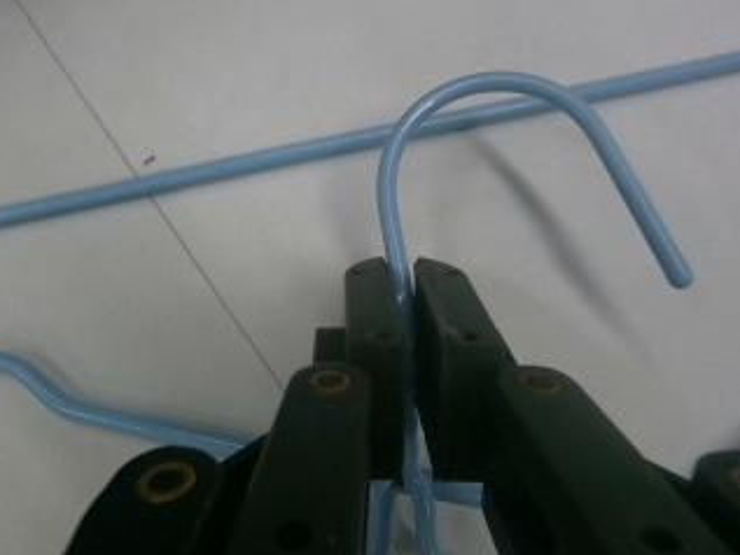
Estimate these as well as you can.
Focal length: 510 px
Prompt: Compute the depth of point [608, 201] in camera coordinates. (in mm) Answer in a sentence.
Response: Point [608, 201] has a depth from the camera of 126 millimeters.

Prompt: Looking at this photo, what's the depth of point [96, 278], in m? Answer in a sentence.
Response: Looking through the camera, point [96, 278] is about 0.119 meters away.

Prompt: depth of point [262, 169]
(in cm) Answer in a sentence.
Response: Looking through the camera, point [262, 169] is about 12.5 centimeters away.

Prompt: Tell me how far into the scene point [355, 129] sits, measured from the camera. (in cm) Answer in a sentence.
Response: Along the camera's viewing axis, point [355, 129] is 12.8 centimeters out.

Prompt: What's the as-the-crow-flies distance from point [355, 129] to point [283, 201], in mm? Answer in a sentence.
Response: The straight-line distance between point [355, 129] and point [283, 201] is 26 millimeters.

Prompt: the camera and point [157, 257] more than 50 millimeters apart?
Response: Yes.

